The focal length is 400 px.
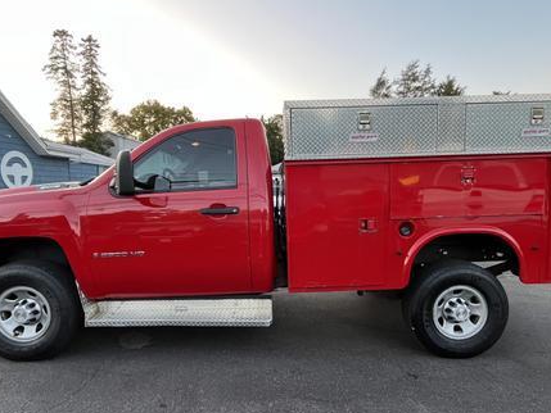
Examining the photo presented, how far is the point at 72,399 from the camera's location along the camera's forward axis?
301 centimetres

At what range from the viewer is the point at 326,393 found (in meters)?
3.05

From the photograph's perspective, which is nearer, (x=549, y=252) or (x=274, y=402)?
(x=274, y=402)

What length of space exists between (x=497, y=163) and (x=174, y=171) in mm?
2873

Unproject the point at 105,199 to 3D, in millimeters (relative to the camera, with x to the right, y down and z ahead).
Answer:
(-1526, -61, 3564)

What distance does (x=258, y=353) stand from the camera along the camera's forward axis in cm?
379

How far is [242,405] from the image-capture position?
2.89 meters

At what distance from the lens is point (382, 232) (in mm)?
3509

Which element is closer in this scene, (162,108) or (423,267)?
(423,267)

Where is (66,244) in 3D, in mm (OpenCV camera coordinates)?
(-1903, 347, 3590)

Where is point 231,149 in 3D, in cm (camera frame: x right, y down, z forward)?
(-40, -53, 368)

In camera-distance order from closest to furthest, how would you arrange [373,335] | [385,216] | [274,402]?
[274,402] → [385,216] → [373,335]

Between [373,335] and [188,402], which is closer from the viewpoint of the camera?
[188,402]

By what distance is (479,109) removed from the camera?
339cm

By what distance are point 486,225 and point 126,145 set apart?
35664 millimetres

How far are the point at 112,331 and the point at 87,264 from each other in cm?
118

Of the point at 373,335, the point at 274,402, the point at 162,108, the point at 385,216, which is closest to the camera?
the point at 274,402

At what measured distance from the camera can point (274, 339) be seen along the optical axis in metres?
4.13

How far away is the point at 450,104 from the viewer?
3.40m

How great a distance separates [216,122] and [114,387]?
2442mm

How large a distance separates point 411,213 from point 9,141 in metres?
14.3

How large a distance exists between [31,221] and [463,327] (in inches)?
160

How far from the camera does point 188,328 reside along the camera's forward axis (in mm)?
4455
